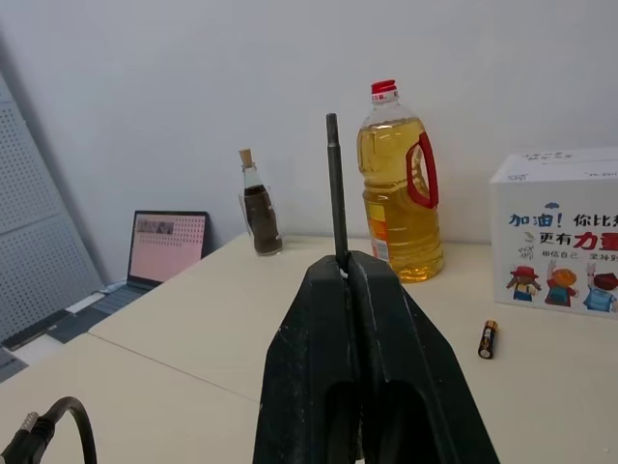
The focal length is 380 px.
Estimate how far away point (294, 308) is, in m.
0.077
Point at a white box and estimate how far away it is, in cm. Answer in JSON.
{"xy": [554, 200], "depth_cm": 37.8}
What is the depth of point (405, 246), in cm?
52.0
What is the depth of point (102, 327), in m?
0.633
